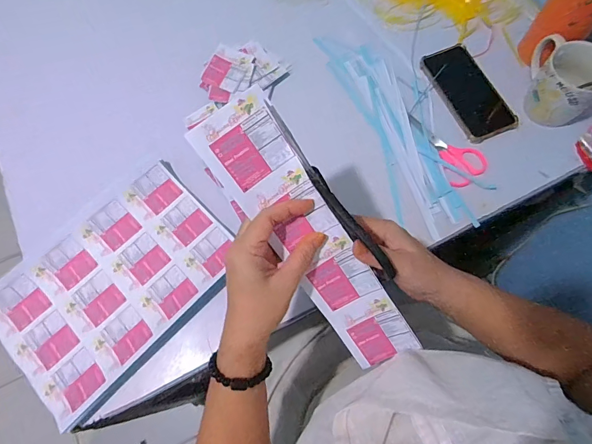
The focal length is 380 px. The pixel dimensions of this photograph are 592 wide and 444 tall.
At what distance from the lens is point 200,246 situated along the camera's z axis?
0.51m

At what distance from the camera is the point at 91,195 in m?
0.55

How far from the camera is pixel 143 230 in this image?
0.53 m

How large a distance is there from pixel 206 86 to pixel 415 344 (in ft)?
1.59

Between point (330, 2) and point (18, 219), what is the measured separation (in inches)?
24.43

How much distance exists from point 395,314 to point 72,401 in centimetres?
39.6

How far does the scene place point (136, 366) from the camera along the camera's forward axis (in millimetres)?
475

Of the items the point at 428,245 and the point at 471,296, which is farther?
the point at 428,245

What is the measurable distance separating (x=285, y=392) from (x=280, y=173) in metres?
0.37

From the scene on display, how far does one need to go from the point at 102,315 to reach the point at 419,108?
537 millimetres

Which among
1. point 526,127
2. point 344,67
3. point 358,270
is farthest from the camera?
point 344,67

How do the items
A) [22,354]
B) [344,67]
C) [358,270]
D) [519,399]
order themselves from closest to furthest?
[519,399], [358,270], [22,354], [344,67]

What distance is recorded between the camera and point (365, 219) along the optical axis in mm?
382

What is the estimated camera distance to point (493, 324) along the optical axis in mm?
376

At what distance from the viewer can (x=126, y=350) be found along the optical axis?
47.5 centimetres

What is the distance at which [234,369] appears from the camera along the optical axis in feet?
1.09

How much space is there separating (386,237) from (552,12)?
1.531ft

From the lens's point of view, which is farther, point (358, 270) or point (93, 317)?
point (93, 317)

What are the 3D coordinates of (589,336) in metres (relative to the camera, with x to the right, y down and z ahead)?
(0.285, 0.111, 0.361)

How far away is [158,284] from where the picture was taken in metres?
0.50

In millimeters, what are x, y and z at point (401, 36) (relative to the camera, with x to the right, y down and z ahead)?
(176, -308, 625)

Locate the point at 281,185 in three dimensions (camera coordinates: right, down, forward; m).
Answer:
(-0.013, -0.033, 0.343)

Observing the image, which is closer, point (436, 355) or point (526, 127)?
point (436, 355)
